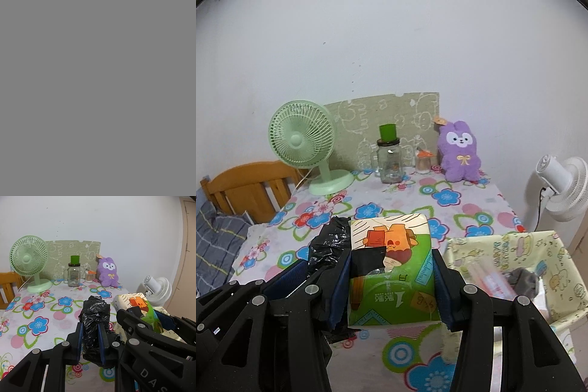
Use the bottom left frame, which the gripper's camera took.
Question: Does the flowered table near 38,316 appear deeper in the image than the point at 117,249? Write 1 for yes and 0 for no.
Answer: 0

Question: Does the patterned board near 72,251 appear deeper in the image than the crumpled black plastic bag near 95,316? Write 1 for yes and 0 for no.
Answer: 1

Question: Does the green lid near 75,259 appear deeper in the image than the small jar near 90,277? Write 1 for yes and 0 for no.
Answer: 0

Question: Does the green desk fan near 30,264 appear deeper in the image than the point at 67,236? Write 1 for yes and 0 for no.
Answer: 0

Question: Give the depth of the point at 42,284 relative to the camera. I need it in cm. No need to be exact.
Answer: Roughly 52 cm.

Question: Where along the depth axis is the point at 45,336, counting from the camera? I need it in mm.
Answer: Roughly 258 mm.

